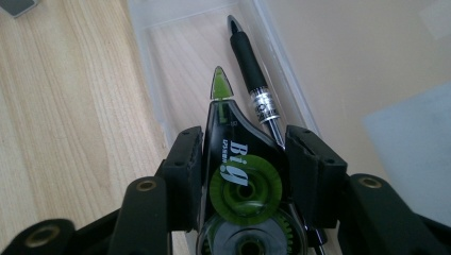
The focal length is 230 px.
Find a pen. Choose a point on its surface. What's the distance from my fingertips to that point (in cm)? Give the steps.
Where the fingertips would meet: pixel (243, 140), depth ≈ 11.2 cm
Pen: pixel (267, 113), depth ≈ 12.2 cm
Ahead = object depth − fingertip depth = 12.2 − 11.2 = 1.0 cm
Right of the fingertips ≈ 1.3 cm
Down from the fingertips ≈ -1.4 cm
Straight-line distance = √(ahead² + right² + down²) = √(1.0² + 1.3² + (-1.4)²) = 2.2 cm
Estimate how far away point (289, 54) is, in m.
0.149
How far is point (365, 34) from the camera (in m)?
0.152
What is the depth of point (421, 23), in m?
0.155
